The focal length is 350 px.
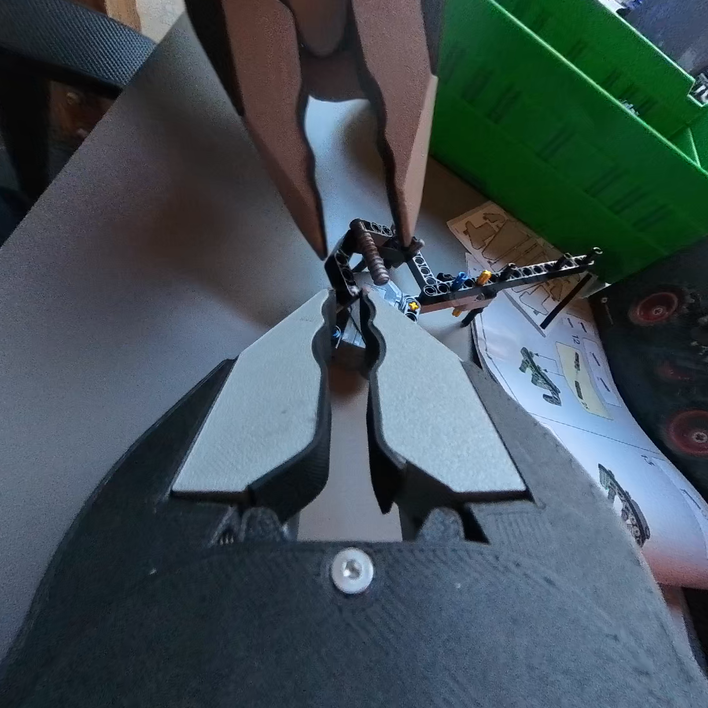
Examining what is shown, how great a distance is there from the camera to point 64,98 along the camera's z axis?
812 mm

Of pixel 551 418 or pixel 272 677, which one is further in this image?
pixel 551 418

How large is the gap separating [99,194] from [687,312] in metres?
0.353

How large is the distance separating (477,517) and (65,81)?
1.427 feet

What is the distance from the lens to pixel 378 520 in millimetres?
167

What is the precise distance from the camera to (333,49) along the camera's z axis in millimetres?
152

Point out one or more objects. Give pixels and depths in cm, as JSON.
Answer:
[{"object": "open instruction booklet", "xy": [568, 430], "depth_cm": 19.7}, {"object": "lego assembly", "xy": [380, 266], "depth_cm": 15.4}, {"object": "green bin", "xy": [568, 124], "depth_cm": 22.8}, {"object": "grey table", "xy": [119, 224], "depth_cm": 16.7}]

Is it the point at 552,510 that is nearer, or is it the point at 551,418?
the point at 552,510

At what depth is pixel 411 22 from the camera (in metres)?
0.121

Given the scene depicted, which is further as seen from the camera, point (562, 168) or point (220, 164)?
point (562, 168)

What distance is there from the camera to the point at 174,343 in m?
0.158

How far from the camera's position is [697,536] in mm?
189

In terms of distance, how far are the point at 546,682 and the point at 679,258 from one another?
299 mm

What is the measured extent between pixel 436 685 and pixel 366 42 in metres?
0.172

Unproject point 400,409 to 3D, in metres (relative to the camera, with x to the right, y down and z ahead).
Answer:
(0.010, 0.012, 0.082)

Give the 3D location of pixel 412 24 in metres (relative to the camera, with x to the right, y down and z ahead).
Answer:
(0.021, -0.122, 0.121)

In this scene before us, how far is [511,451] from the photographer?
0.074m

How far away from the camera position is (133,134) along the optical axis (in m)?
0.187
